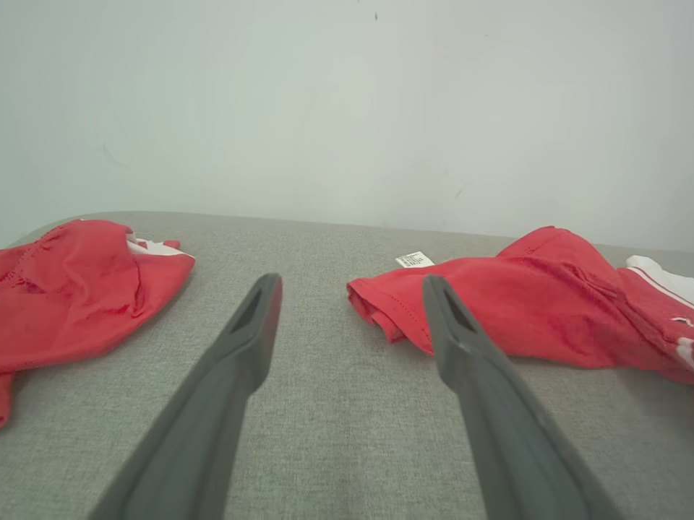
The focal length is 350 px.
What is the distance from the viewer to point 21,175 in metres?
0.557

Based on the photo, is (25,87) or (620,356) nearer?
(620,356)

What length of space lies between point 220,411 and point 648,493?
0.242m

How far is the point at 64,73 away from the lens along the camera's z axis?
19.67 inches

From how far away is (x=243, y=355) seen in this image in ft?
0.253

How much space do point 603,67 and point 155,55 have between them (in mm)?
683

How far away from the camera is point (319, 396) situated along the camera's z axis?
20.8cm

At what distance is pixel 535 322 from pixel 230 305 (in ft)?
0.751

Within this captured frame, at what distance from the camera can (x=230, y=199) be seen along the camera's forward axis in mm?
603

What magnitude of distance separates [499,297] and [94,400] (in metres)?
0.270

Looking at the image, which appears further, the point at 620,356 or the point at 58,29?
the point at 58,29

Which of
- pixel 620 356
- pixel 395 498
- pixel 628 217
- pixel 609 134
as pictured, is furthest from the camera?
pixel 628 217

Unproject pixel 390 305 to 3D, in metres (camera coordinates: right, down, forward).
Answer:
(0.029, 0.031, 0.237)

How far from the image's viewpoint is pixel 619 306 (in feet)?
0.852

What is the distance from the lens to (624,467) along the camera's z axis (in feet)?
0.623

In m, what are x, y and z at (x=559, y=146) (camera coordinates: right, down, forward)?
(0.363, -0.193, 0.601)

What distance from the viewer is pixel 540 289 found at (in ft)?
0.845

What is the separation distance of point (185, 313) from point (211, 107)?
1.307 feet

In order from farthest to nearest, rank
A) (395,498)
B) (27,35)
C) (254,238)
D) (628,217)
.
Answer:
1. (628,217)
2. (27,35)
3. (254,238)
4. (395,498)

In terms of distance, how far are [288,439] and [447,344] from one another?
141mm

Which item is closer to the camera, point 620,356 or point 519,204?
point 620,356

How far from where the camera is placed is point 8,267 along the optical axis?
0.896 feet

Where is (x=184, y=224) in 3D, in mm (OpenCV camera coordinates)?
(-195, -43, 417)
